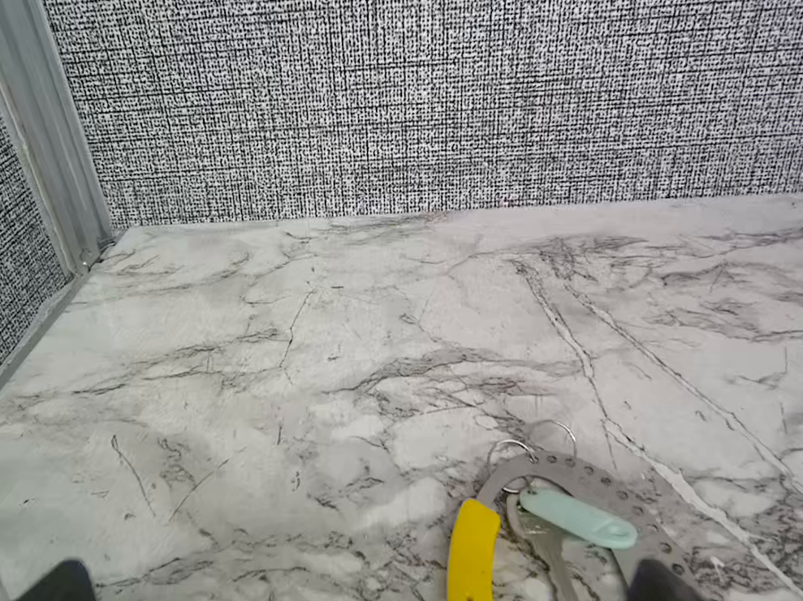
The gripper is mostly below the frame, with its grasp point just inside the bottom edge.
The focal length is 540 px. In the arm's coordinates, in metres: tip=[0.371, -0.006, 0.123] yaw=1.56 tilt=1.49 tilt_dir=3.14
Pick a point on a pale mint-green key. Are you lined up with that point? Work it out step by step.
Pale mint-green key: at (587, 522)
Going straight down, the gripper lands: below the picture
Gap right in the picture ~ 0.092 m
Gap up in the picture ~ 0.091 m
Picture right, in the arm's axes = (cos(yaw), sin(yaw)) = (cos(1.56), sin(1.56)) = (0.011, 1.000)
Picture up, in the arm's axes = (-sin(yaw), cos(yaw)) = (-1.000, 0.011)
Move = gap right * picture right + gap up * picture up = 0.092 * (0.011, 1.000) + 0.091 * (-1.000, 0.011) = (-0.090, 0.093) m
New position = tip + move = (0.371, -0.006) + (-0.090, 0.093) = (0.281, 0.087) m
Distance to move = sqrt((-0.090)**2 + 0.093**2) = 0.129 m
Lined up (within 0.02 m)? 0.129 >= 0.02, so no
